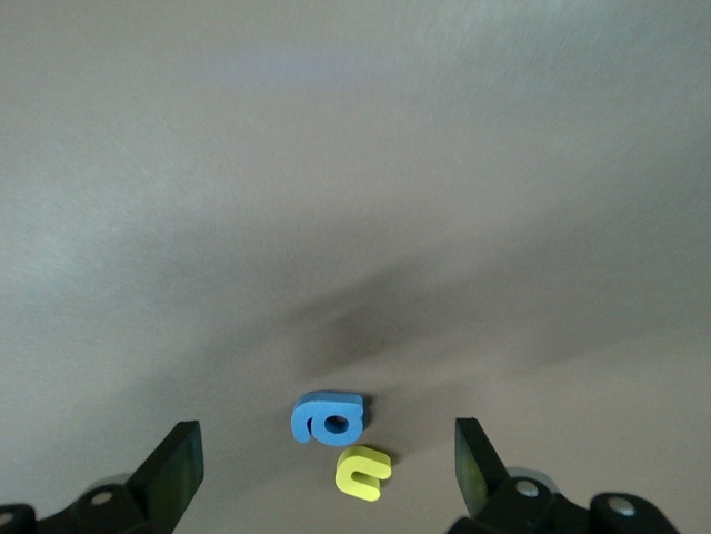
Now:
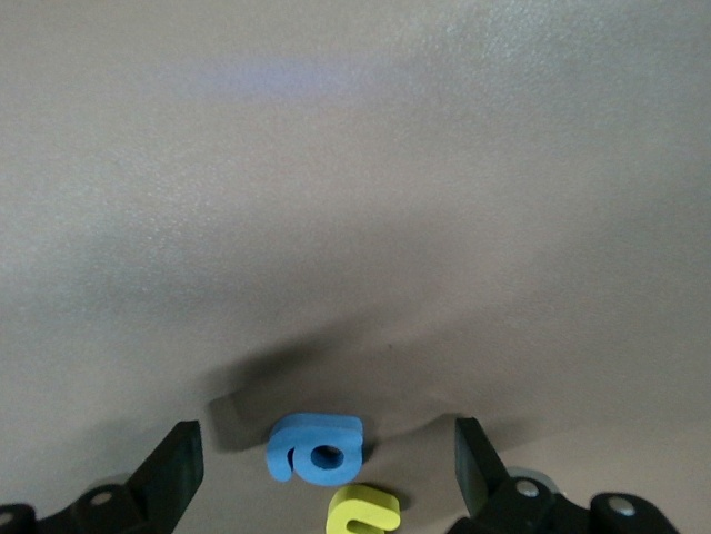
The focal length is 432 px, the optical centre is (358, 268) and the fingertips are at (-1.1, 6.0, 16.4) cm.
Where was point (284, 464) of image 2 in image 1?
[304, 430]
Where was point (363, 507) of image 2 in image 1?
[364, 462]
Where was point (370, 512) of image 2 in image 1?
[369, 465]
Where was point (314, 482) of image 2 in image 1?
[327, 443]
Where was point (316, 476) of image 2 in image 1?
[328, 439]
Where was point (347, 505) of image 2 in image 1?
[351, 460]
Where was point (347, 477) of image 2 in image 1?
[351, 439]
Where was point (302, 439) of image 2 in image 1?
[318, 411]
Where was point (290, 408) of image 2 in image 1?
[303, 380]
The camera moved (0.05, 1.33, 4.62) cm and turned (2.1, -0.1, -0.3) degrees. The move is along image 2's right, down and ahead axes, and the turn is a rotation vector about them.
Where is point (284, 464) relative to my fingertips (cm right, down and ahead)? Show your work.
In image 1: (304, 430)
Lens distortion: small
Without the rotation = (304, 430) rotated by (-2.1, 0.1, 0.3) degrees = (303, 448)
Disparity in x = 303 - 284 = 19 px
Pixels from centre = 303 - 358 = -55 px
Depth = (focal length * move right - pixels from centre * move ahead) / disparity = (432 * 0.05 - (-55) * 4.62) / 19 = (21.6 - (-254.1)) / 19 = 275.7 / 19 = 14.5 cm
Right of the camera = (x - centre x) * depth / focal length = (284 - 358) * 14.5 / 432 = -2.5 cm
Down from the camera = (y - centre y) * depth / focal length = (464 - 268) * 14.5 / 432 = 6.6 cm
Offset = (right, down, depth) - fingertips = (-2.5, 6.6, 14.5) - (-1.1, 6.0, 16.4) = (-1.4, 0.6, -1.9) cm
If I closed now, would that point be between the fingertips? yes
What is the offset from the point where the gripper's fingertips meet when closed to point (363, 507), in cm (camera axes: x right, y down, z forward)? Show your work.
In image 1: (364, 462)
Lens distortion: small
Without the rotation = (364, 462) rotated by (-2.1, 0.1, 0.3) degrees = (364, 481)
Disparity in y = 481 - 507 = -26 px
Pixels from centre = 481 - 268 = 213 px
Depth = (focal length * move down - pixels from centre * move ahead) / disparity = (432 * 1.33 - 213 * 4.62) / (-26) = (574.56 - 984.06) / (-26) = -409.5 / (-26) = 15.8 cm
Right of the camera = (x - centre x) * depth / focal length = (363 - 358) * 15.8 / 432 = 0.2 cm
Down from the camera = (y - centre y) * depth / focal length = (507 - 268) * 15.8 / 432 = 8.7 cm
Offset = (right, down, depth) - fingertips = (0.2, 8.7, 15.8) - (-1.1, 6.0, 16.4) = (1.3, 2.7, -0.6) cm
If I closed now, would that point be between the fingertips? no
